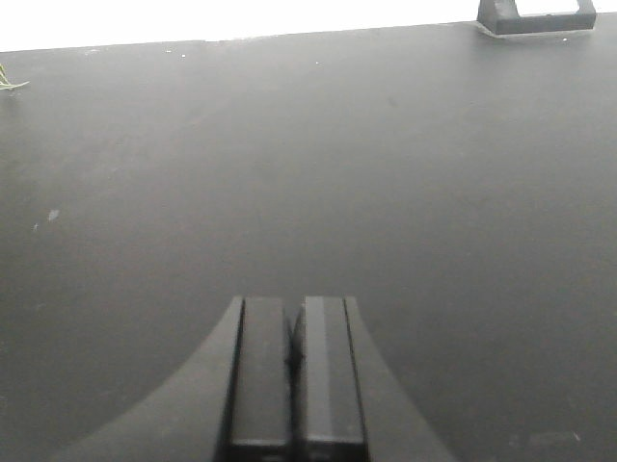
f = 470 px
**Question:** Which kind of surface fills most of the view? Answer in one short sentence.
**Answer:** A smooth, dark grey or black flat surface fills most of the view.

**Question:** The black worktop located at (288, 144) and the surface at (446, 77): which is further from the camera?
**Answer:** The surface at (446, 77)

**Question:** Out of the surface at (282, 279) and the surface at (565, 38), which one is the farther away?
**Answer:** The surface at (565, 38)

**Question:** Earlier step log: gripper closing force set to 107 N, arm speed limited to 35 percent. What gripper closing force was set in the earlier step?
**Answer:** 107 N

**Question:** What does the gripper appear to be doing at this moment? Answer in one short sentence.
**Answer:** It seems to be held over a mostly empty surface with its fingers together, and no clear task is visible.

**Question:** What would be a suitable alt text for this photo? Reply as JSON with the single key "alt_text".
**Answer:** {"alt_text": "Closed gripper fingers over a mostly bare dark surface, with a dark-framed object at the far edge"}

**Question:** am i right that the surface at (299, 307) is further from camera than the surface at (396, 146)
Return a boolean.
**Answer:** False

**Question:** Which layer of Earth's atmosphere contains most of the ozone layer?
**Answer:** The stratosphere

